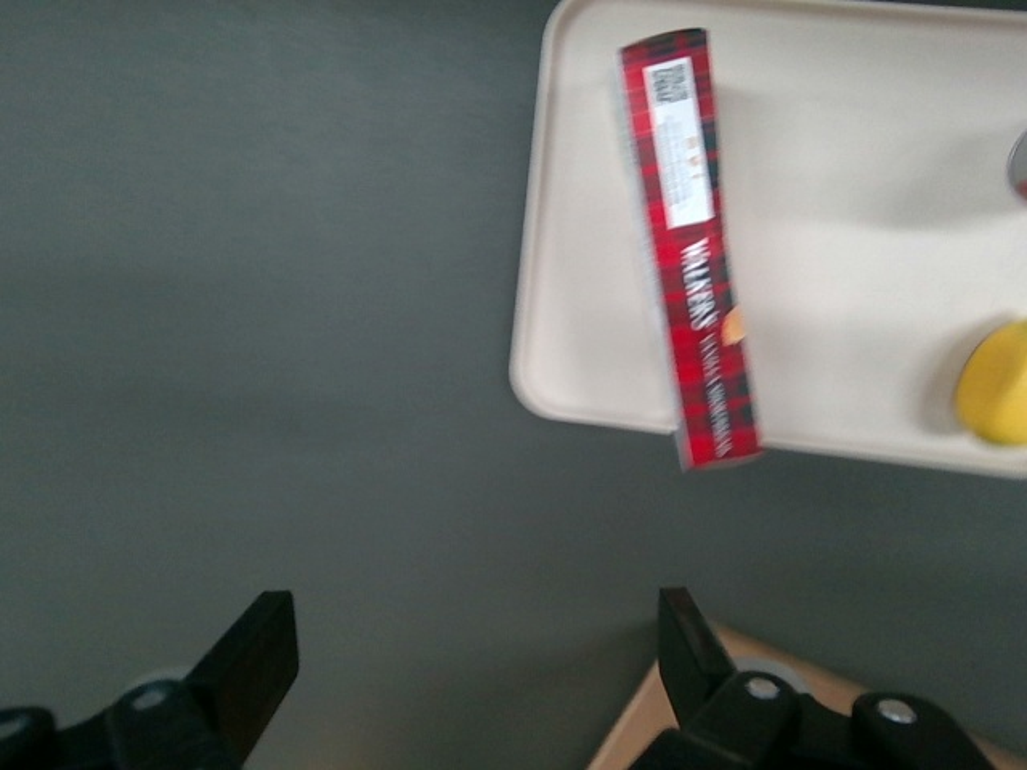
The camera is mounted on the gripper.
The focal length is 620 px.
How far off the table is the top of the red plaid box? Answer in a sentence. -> Its top is 110 millimetres up.
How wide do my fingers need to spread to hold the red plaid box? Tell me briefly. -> About 35 millimetres.
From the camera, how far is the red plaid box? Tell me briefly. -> 270 millimetres from the camera.
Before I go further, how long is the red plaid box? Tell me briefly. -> Somewhere around 204 millimetres.
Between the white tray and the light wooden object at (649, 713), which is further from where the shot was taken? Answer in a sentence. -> My answer is the light wooden object.
